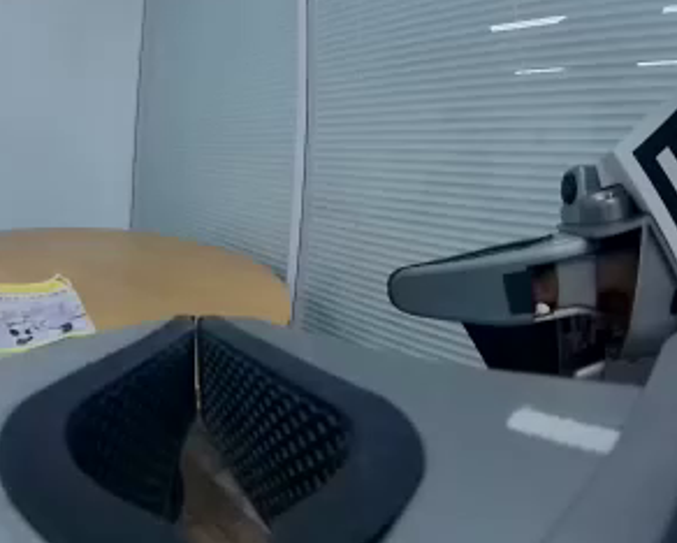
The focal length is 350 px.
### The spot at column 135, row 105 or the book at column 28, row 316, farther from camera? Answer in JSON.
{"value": "spot at column 135, row 105"}

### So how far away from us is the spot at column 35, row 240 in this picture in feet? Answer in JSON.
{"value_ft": 2.7}

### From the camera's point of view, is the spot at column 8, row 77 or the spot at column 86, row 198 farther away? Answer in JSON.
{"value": "spot at column 86, row 198"}

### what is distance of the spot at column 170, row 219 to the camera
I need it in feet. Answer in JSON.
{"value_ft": 4.7}

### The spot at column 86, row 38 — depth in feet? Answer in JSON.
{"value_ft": 4.3}

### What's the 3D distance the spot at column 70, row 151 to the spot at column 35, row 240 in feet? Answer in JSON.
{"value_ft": 3.3}

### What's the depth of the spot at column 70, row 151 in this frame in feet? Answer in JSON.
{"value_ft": 4.8}

